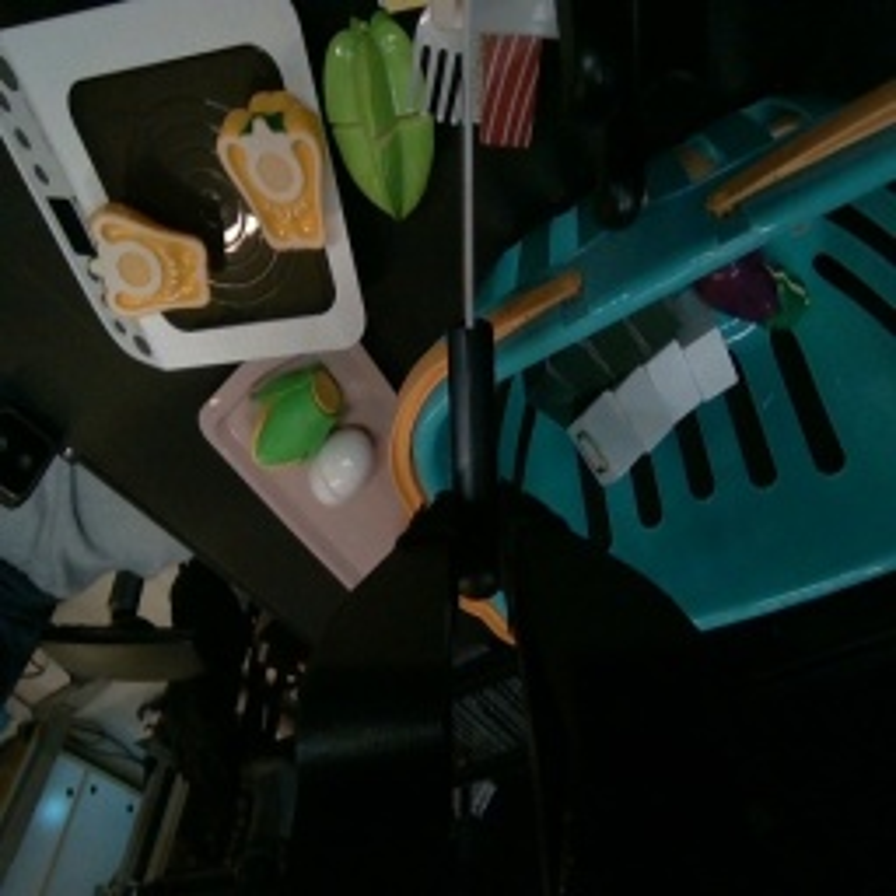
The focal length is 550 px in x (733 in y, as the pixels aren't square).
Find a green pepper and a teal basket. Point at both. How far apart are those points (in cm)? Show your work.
Green pepper: pixel (383, 134), depth ≈ 27.0 cm
Teal basket: pixel (778, 491), depth ≈ 31.5 cm
Gap across the image ≈ 26.0 cm
Depth gap = 31.5 - 27.0 = 4.5 cm
Distance = √(gap across the image² + depth gap²) = √(26.0² + 4.5²) = 26.4 cm
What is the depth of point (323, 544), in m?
0.51
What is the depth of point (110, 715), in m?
2.61
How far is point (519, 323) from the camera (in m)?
0.22
